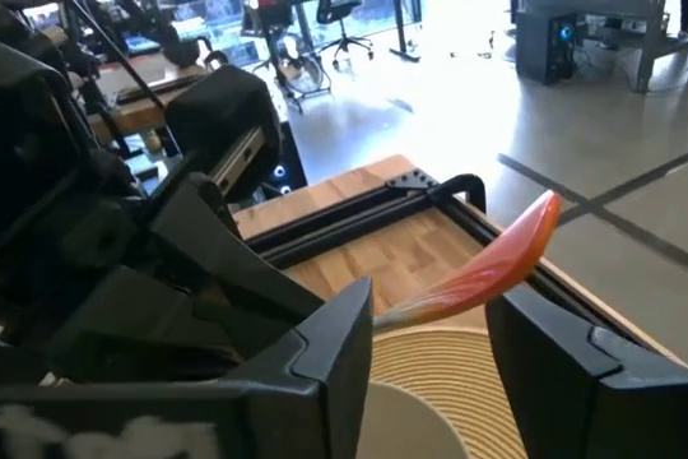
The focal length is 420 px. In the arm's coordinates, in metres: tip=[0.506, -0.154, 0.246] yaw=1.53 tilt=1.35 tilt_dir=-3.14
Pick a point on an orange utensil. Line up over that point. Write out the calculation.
Orange utensil: at (505, 262)
Going straight down, the gripper lands at: (441, 298)
Gap right in the image ~ 0.017 m
Gap up in the image ~ 0.001 m
Image right, in the arm's axes = (cos(yaw), sin(yaw)) = (cos(1.53), sin(1.53)) = (0.041, 0.999)
Image up, in the arm's axes = (-sin(yaw), cos(yaw)) = (-0.999, 0.041)
Move = gap right * image right + gap up * image up = 0.017 * (0.041, 0.999) + 0.001 * (-0.999, 0.041) = (0.000, 0.017) m
New position = tip + move = (0.506, -0.154) + (0.000, 0.017) = (0.506, -0.137) m
Distance to move = sqrt(0.000**2 + 0.017**2) = 0.017 m
Lined up before the move (within 0.02 m)? 0.017 < 0.02, so yes
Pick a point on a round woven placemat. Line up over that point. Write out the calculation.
Round woven placemat: at (433, 361)
Going straight down, the gripper lands at: (441, 298)
Gap right in the image ~ -0.028 m
Gap up in the image ~ 0.174 m, ignoring height (the point only appears below the landing spot because of the viewpoint)
Image right, in the arm's axes = (cos(yaw), sin(yaw)) = (cos(1.53), sin(1.53)) = (0.041, 0.999)
Image up, in the arm's axes = (-sin(yaw), cos(yaw)) = (-0.999, 0.041)
Move = gap right * image right + gap up * image up = -0.028 * (0.041, 0.999) + 0.174 * (-0.999, 0.041) = (-0.175, -0.021) m
New position = tip + move = (0.506, -0.154) + (-0.175, -0.021) = (0.331, -0.175) m
Distance to move = sqrt((-0.175)**2 + (-0.021)**2) = 0.176 m
Lined up before the move (within 0.02 m)? 0.176 >= 0.02, so no
